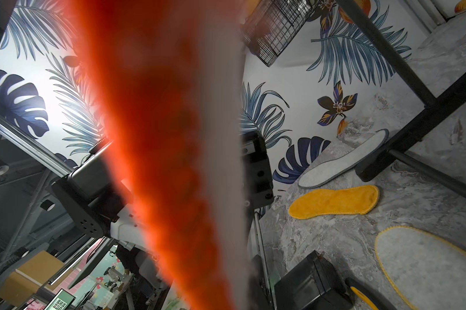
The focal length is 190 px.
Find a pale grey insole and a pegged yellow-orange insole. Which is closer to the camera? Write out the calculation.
Pale grey insole: at (332, 168), depth ~ 49.8 cm
Pegged yellow-orange insole: at (355, 200), depth ~ 36.8 cm
Depths: 36.8 < 49.8
Closer to the camera: pegged yellow-orange insole
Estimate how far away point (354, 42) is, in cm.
56.8
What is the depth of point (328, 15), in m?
0.550
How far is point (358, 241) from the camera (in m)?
0.321
